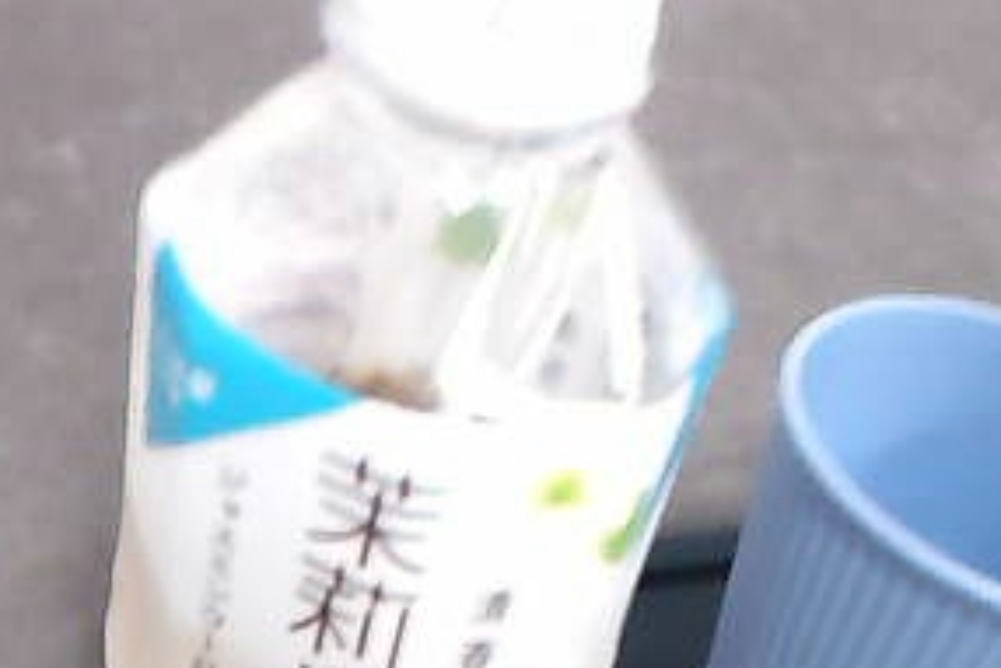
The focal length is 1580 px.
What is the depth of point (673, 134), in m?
0.571
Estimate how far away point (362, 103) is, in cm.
15.2
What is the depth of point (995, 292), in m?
0.533
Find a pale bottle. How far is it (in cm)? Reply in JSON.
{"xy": [393, 620], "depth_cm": 16.4}
